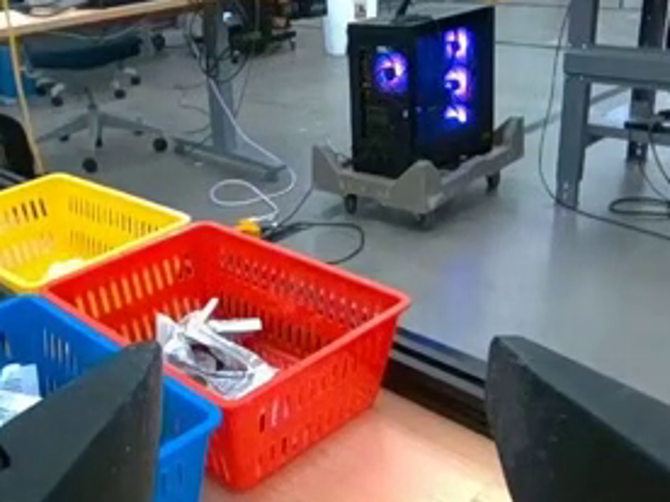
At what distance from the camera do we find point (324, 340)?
1.318ft

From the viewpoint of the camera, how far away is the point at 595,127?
9.411 ft

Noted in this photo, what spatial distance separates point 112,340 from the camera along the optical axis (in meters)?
0.338

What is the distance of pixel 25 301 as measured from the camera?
1.215 feet

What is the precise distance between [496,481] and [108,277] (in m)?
0.223

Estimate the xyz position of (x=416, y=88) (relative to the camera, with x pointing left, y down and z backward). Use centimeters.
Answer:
(-27.1, -56.0, -274.0)

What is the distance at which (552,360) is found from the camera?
0.098 metres

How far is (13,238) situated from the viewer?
53.3 cm

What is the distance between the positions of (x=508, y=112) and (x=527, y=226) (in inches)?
42.48

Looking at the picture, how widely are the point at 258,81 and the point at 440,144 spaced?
7.588 ft

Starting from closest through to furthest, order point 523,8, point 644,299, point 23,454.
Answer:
point 23,454
point 644,299
point 523,8

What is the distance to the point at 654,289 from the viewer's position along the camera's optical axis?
2.320m

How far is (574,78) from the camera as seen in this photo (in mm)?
2709

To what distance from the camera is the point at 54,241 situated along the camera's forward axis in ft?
1.825

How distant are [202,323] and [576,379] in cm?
31.5

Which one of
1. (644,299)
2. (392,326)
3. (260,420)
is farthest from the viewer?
(644,299)

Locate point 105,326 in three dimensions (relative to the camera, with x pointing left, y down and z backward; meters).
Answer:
(0.126, 0.041, -0.420)

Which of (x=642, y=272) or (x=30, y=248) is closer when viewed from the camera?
(x=30, y=248)

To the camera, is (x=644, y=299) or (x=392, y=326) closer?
(x=392, y=326)

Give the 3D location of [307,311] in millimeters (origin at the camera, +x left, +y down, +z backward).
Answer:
(16, 31, -408)

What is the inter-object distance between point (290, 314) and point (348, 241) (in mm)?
2366

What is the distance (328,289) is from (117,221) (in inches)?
7.57

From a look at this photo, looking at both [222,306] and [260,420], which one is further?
[222,306]
